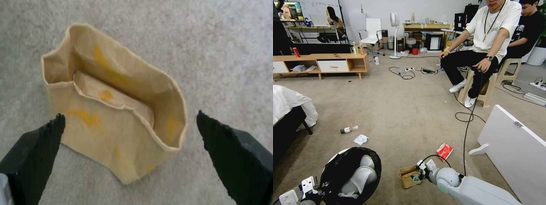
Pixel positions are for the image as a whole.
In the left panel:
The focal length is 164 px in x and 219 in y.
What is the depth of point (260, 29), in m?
0.309
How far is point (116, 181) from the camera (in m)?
0.234
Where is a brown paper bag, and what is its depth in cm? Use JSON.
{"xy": [115, 110], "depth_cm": 20.7}
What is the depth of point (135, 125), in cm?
20.3
